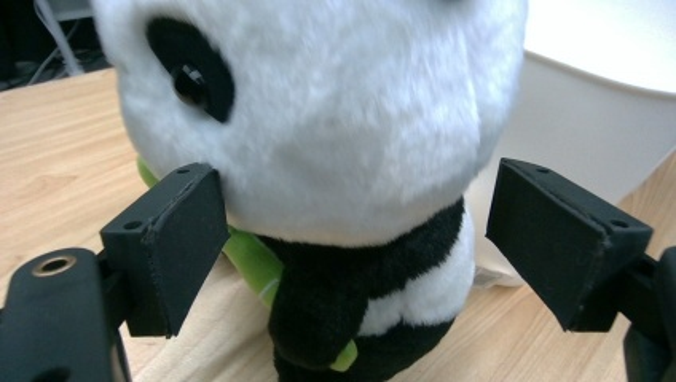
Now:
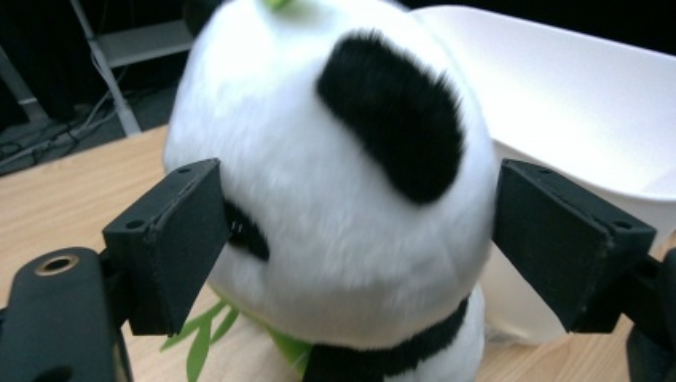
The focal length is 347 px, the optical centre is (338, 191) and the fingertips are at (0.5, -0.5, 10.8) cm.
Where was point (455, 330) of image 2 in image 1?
[448, 246]
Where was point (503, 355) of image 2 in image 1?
[483, 298]
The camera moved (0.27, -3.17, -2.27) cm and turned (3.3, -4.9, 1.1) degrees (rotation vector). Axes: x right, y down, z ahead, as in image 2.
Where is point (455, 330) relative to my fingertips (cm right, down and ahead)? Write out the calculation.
In image 1: (448, 246)
Lens distortion: small
With the camera's turn undone = (448, 246) rotated by (-3.3, 4.9, -1.1) degrees = (484, 266)
Disparity in y = 266 - 330 = -64 px
Pixels from centre = 266 - 191 = 75 px
Depth = (focal length * move down - pixels from centre * move ahead) / disparity = (347 * (-3.17) - 75 * (-2.27)) / (-64) = (-1099.99 - (-170.25)) / (-64) = -929.74 / (-64) = 14.5 cm
Right of the camera = (x - centre x) * depth / focal length = (455 - 338) * 14.5 / 347 = 4.9 cm
Down from the camera = (y - centre y) * depth / focal length = (330 - 191) * 14.5 / 347 = 5.8 cm
From the fingertips = (right, down, depth) - fingertips = (4.9, 5.8, 14.5) - (0.5, -0.5, 10.8) = (4.4, 6.3, 3.7) cm
Between the fingers? no
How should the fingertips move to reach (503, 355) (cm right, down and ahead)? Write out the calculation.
In image 1: (483, 298)
Lens distortion: small
With the camera's turn undone = (483, 298) rotated by (-3.3, 4.9, -1.1) degrees = (525, 322)
Disparity in y = 322 - 355 = -33 px
Pixels from centre = 322 - 191 = 131 px
Depth = (focal length * move down - pixels from centre * move ahead) / disparity = (347 * (-3.17) - 131 * (-2.27)) / (-33) = (-1099.99 - (-297.37)) / (-33) = -802.62 / (-33) = 24.3 cm
Right of the camera = (x - centre x) * depth / focal length = (503 - 338) * 24.3 / 347 = 11.6 cm
Down from the camera = (y - centre y) * depth / focal length = (355 - 191) * 24.3 / 347 = 11.5 cm
From the fingertips = (right, down, depth) - fingertips = (11.6, 11.5, 24.3) - (0.5, -0.5, 10.8) = (11.1, 12.0, 13.5) cm
Between the fingers? no
